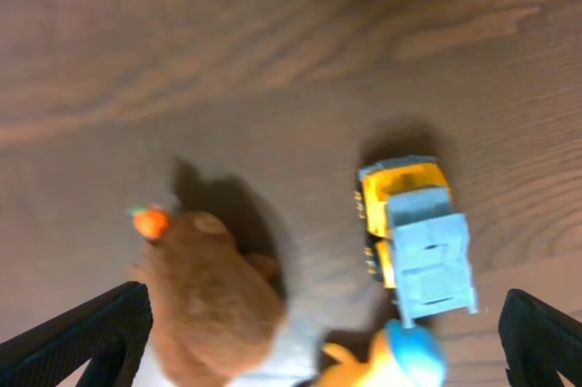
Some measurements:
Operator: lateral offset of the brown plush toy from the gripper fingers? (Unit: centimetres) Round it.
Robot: Left 6 centimetres.
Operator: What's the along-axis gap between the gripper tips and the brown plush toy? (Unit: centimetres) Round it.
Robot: 10 centimetres.
